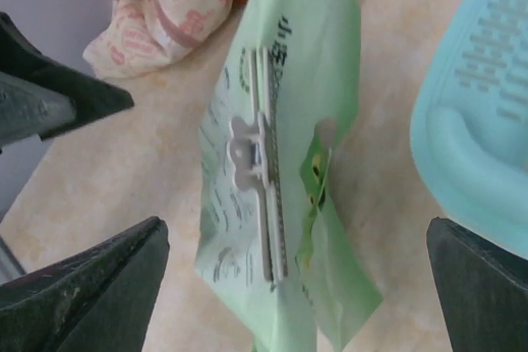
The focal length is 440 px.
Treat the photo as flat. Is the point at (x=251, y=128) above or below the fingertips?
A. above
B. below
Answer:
A.
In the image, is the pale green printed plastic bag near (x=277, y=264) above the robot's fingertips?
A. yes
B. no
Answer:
B.
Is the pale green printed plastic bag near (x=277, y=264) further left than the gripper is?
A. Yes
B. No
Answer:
A.
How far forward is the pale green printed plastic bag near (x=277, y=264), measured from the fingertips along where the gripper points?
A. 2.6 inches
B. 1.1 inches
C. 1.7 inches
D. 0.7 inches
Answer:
C.
